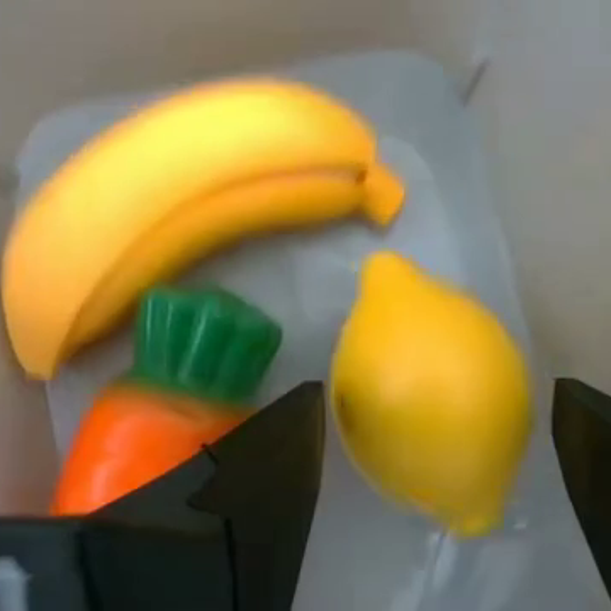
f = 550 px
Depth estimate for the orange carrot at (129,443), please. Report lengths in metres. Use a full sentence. The orange carrot at (129,443) is at a depth of 0.098 metres.
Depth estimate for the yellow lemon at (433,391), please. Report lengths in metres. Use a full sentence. The yellow lemon at (433,391) is at a depth of 0.102 metres.
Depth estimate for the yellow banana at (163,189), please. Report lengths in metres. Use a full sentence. The yellow banana at (163,189) is at a depth of 0.112 metres.
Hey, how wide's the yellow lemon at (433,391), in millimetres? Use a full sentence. The true width of the yellow lemon at (433,391) is 42 millimetres.
